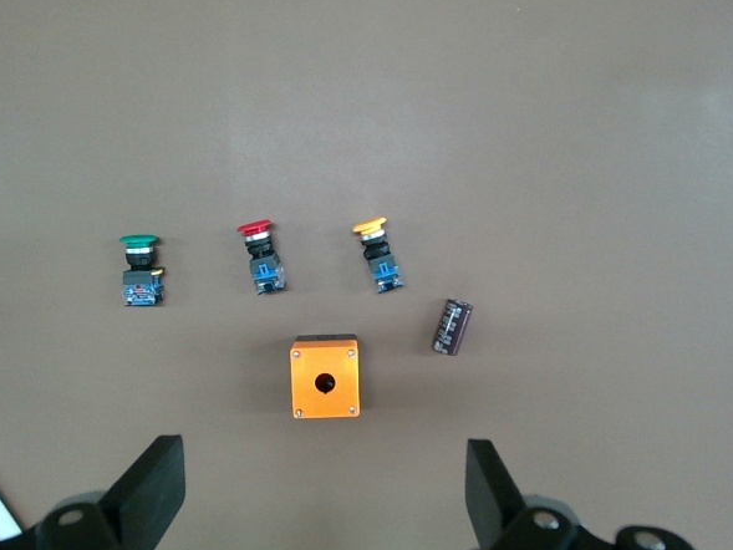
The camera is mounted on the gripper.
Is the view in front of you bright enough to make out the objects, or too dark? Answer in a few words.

Bright enough, evenly lit

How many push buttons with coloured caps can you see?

You can see three push buttons with coloured caps.

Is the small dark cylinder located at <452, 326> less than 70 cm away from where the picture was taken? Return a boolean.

True

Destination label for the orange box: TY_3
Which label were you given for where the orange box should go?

The orange box should go to TY_3.

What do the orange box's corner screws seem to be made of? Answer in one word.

Metal

